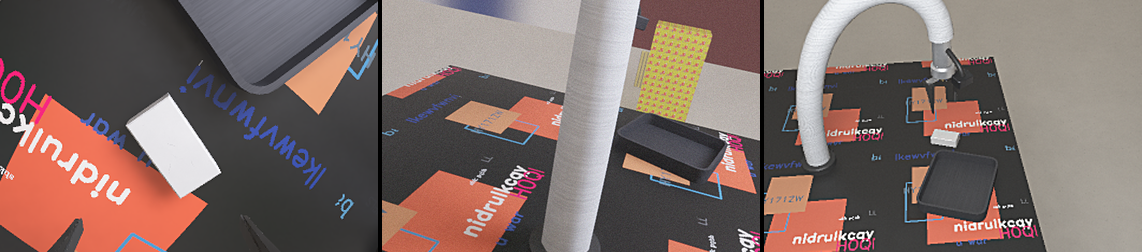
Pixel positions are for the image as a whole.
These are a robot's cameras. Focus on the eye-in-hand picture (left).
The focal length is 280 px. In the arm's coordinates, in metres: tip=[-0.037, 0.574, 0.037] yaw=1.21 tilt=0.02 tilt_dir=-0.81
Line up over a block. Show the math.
Block: at (173, 146)
Spot straight below the gripper: (161, 163)
Gap right in the image ≈ 0.009 m
Gap up in the image ≈ 0.013 m
Image right, in the arm's axes = (cos(yaw), sin(yaw)) = (cos(1.21), sin(1.21)) = (0.353, 0.936)
Image up, in the arm's axes = (-sin(yaw), cos(yaw)) = (-0.936, 0.353)
Move = gap right × image right + gap up × image up = 0.009 × (0.353, 0.936) + 0.013 × (-0.936, 0.353) = (-0.009, 0.013) m
New position = tip + move = (-0.037, 0.574) + (-0.009, 0.013) = (-0.046, 0.587) m
Distance to move = √((-0.009)² + 0.013²) = 0.016 m
Lined up before moving (within 0.02 m)? 0.016 < 0.02, so yes
